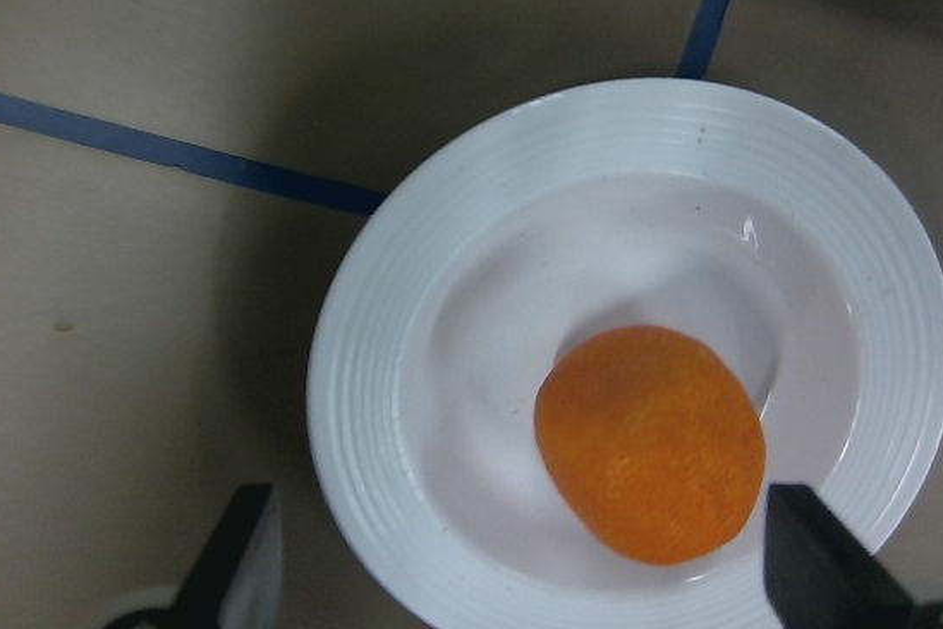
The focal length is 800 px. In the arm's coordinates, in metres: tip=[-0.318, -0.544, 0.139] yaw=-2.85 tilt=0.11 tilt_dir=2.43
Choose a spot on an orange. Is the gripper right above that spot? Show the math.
Orange: at (648, 430)
Spot straight below the gripper: (469, 315)
Error right in the image ≈ 0.049 m
Error up in the image ≈ -0.021 m
Image right, in the arm's axes = (cos(yaw), sin(yaw)) = (cos(-2.85), sin(-2.85)) = (-0.958, -0.287)
Image up, in the arm's axes = (-sin(yaw), cos(yaw)) = (0.287, -0.958)
Move = error right * image right + error up * image up = 0.049 * (-0.958, -0.287) + (-0.021) * (0.287, -0.958) = (-0.053, 0.006) m
Goal = tip + move = (-0.318, -0.544) + (-0.053, 0.006) = (-0.371, -0.538) m
Distance to move = sqrt((-0.053)^2 + 0.006^2) = 0.053 m
Lined up (within 0.02 m)? 0.053 >= 0.02, so no
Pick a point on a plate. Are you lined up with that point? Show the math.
Plate: at (698, 208)
Spot straight below the gripper: (469, 315)
Error right in the image ≈ 0.077 m
Error up in the image ≈ 0.036 m
Image right, in the arm's axes = (cos(yaw), sin(yaw)) = (cos(-2.85), sin(-2.85)) = (-0.958, -0.287)
Image up, in the arm's axes = (-sin(yaw), cos(yaw)) = (0.287, -0.958)
Move = error right * image right + error up * image up = 0.077 * (-0.958, -0.287) + 0.036 * (0.287, -0.958) = (-0.063, -0.057) m
Goal = tip + move = (-0.318, -0.544) + (-0.063, -0.057) = (-0.381, -0.601) m
Distance to move = sqrt((-0.063)^2 + (-0.057)^2) = 0.085 m
Lined up (within 0.02 m)? 0.085 >= 0.02, so no
